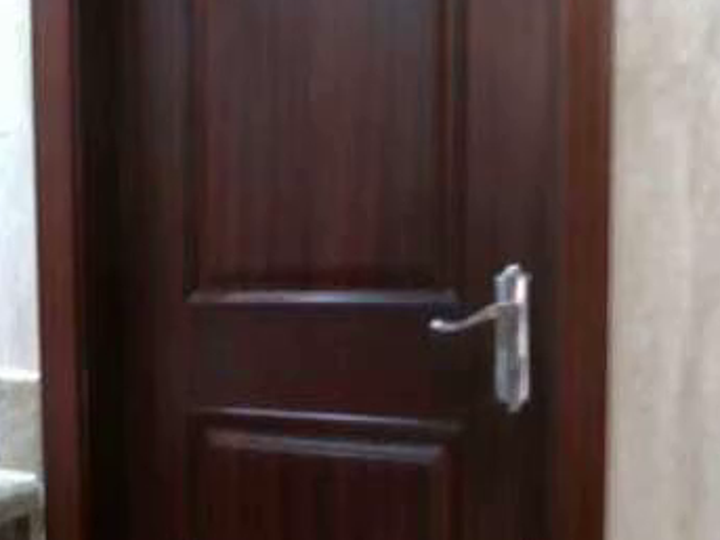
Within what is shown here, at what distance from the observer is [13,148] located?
1.087 metres

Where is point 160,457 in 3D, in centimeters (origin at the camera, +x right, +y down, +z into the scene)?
(-33.8, 23.5, 111.8)

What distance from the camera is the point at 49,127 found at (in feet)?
3.396

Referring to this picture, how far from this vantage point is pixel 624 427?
0.825 meters

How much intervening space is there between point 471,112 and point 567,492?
40.8 centimetres

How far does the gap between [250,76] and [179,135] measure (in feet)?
0.465

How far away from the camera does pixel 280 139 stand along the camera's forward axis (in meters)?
1.063

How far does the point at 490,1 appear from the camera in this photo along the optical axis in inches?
38.24

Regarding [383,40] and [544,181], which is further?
[383,40]

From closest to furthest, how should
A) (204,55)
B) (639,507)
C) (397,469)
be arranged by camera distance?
1. (639,507)
2. (397,469)
3. (204,55)

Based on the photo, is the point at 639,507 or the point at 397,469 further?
the point at 397,469

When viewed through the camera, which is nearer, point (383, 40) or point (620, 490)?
point (620, 490)

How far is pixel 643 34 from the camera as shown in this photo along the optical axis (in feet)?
2.726

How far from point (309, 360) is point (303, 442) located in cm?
9.7

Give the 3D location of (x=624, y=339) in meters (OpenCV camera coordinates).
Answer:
(0.313, 0.063, 0.827)

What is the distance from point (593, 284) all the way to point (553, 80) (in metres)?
0.196

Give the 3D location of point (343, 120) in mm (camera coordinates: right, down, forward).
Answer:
(-28, -166, 1034)

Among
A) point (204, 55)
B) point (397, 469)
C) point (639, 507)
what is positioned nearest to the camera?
point (639, 507)

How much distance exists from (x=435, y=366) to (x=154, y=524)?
20.74 inches

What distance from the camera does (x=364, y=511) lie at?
1020 mm

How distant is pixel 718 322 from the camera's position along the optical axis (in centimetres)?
80.0

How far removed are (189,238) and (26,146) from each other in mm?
283

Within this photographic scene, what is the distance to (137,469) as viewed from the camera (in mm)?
1129
